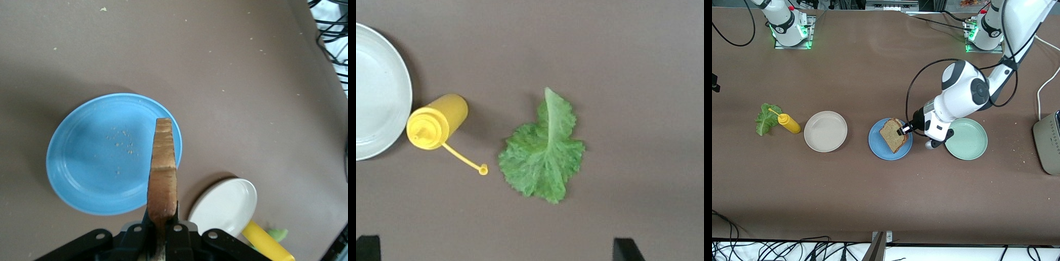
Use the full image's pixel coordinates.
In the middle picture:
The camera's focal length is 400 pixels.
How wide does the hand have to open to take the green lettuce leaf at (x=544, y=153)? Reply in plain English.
I'd say 10.7 cm.
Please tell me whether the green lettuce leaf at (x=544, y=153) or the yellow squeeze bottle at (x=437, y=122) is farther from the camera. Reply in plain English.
The green lettuce leaf, I'd say.
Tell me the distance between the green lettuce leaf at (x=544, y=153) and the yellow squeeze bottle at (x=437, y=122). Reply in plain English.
18.7 cm
